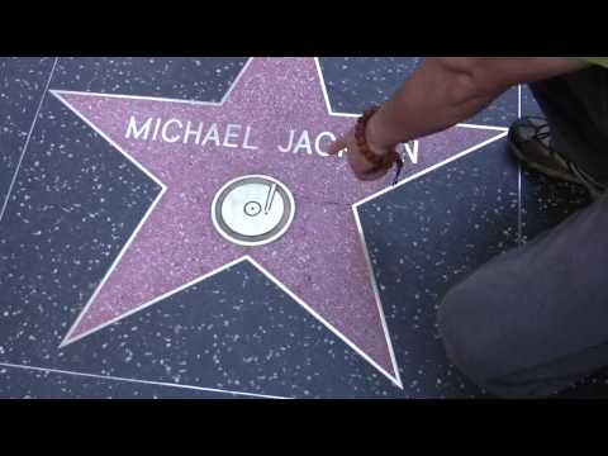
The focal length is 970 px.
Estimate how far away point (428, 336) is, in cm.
138.5
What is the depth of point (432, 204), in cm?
146.6
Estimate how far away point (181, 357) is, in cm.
138.7
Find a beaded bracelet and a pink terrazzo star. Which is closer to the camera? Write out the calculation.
Beaded bracelet: pixel (369, 153), depth ~ 126.6 cm
Pink terrazzo star: pixel (236, 153), depth ~ 152.3 cm
Depths: 126.6 < 152.3
Closer: beaded bracelet
